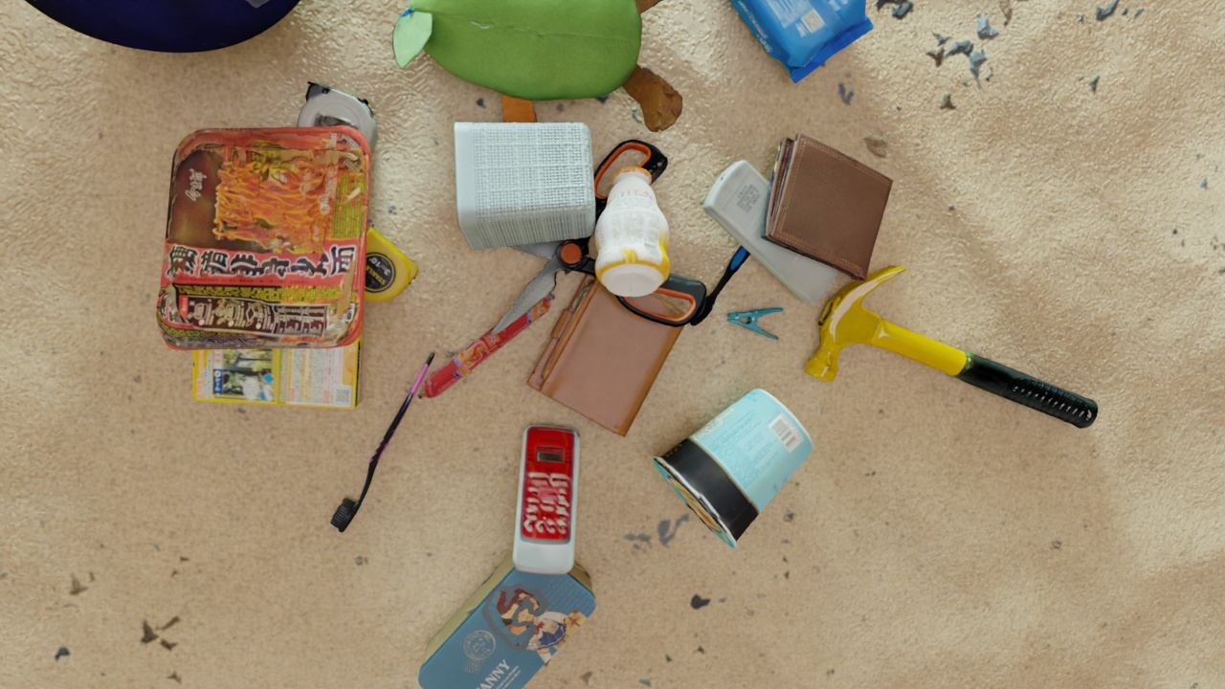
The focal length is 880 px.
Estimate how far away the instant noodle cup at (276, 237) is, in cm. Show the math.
Opposite edges: (263, 128), (263, 348)
Actual span ≈ 18.1 cm
Span in the image = 348 - 128 = 220 px
Depth = focal length * actual span / span in the image = 880 * 18.1 / 220 = 72.4 cm
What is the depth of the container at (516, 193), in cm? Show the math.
Opposite edges: (455, 185), (594, 185)
Actual span ≈ 11.7 cm
Span in the image = 594 - 455 = 139 px
Depth = focal length * actual span / span in the image = 880 * 11.7 / 139 = 74.1 cm
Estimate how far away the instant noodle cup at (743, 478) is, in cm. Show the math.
Opposite edges: (689, 508), (794, 414)
Actual span ≈ 13.1 cm
Span in the image = sqrt((794 - 689)^2 + (508 - 414)^2) = 141 px
Depth = focal length * actual span / span in the image = 880 * 13.1 / 141 = 81.8 cm
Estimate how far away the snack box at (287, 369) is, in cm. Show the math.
Opposite edges: (192, 373), (358, 373)
Actual span ≈ 14.7 cm
Span in the image = 358 - 192 = 166 px
Depth = focal length * actual span / span in the image = 880 * 14.7 / 166 = 77.9 cm
